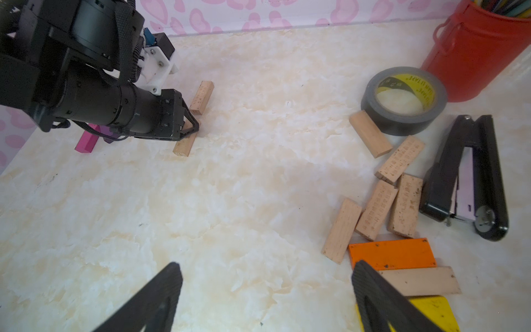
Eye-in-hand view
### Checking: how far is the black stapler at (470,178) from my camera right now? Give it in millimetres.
Around 229 millimetres.

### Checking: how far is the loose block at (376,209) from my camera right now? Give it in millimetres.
Around 246 millimetres.

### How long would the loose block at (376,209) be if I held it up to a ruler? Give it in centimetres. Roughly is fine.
Around 8 centimetres.

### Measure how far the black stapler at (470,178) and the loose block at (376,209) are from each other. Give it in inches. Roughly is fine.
Around 5 inches.

